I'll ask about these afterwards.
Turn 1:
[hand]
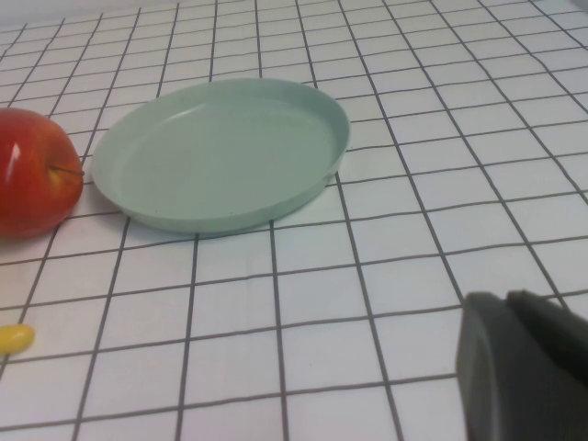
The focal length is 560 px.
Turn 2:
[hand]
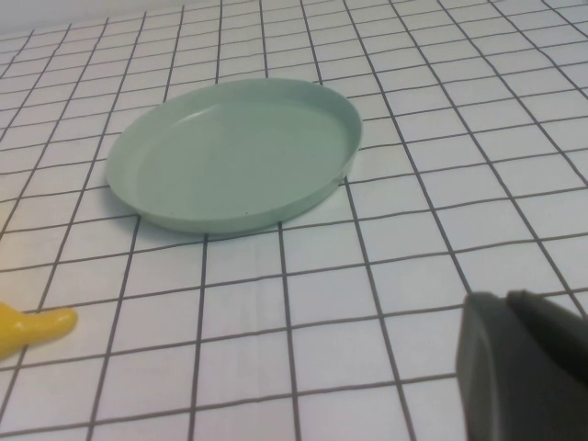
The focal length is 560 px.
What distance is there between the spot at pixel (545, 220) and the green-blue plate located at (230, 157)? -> 226 millimetres
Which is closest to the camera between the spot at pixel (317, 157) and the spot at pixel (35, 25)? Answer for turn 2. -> The spot at pixel (317, 157)
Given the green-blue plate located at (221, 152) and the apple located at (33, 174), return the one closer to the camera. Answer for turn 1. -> The apple
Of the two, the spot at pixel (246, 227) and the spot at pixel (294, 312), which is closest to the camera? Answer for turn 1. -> The spot at pixel (294, 312)
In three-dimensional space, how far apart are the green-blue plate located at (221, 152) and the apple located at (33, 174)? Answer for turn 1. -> 139 millimetres
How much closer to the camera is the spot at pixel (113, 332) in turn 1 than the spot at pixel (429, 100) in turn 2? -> 148 millimetres
